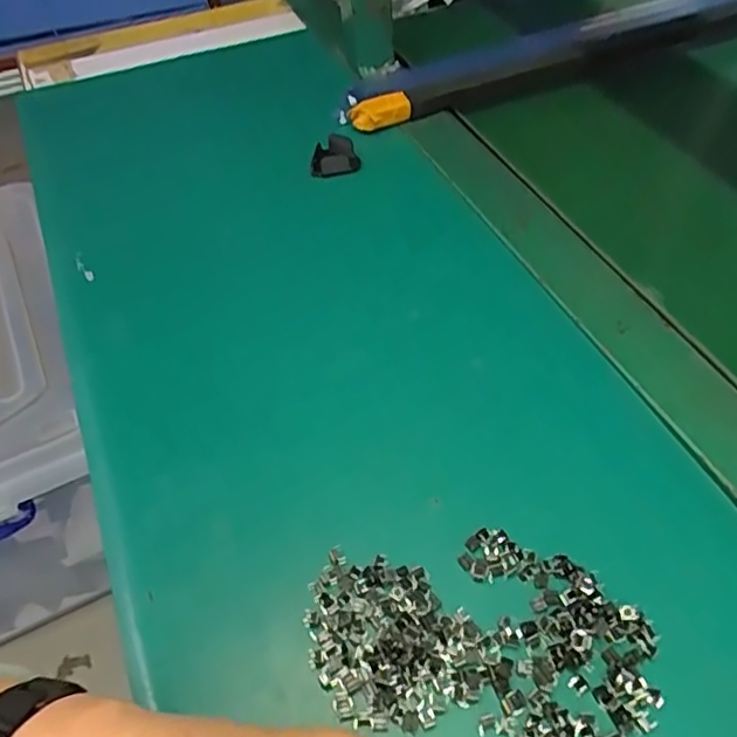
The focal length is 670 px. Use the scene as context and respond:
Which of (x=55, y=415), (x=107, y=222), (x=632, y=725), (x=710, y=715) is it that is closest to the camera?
(x=632, y=725)

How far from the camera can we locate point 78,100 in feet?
2.277

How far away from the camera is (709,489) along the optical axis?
0.351 metres

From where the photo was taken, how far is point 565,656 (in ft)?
0.967

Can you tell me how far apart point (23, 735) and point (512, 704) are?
0.617ft

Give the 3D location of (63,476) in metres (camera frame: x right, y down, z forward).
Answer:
(-0.360, 0.128, 0.793)

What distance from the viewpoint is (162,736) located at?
205 millimetres

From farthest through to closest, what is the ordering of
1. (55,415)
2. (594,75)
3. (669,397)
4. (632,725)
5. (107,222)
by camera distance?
(107,222), (55,415), (594,75), (669,397), (632,725)

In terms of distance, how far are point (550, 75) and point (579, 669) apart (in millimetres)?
530

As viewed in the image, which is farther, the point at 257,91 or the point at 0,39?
the point at 257,91

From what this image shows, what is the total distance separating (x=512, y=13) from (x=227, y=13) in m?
0.365

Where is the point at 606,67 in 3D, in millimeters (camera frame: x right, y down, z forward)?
(228, -289, 643)

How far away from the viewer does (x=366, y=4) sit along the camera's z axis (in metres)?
0.592

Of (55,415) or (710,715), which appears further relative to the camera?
(55,415)

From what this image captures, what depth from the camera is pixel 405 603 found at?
31.2cm

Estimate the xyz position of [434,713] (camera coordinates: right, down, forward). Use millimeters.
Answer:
(28, 146, 285)

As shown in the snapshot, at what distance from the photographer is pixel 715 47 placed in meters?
0.672

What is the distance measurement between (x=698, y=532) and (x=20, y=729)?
317 millimetres

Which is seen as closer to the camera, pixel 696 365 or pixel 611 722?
pixel 611 722

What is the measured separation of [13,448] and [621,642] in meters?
0.749

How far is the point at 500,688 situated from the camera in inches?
11.43

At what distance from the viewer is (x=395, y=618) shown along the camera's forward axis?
0.307 meters
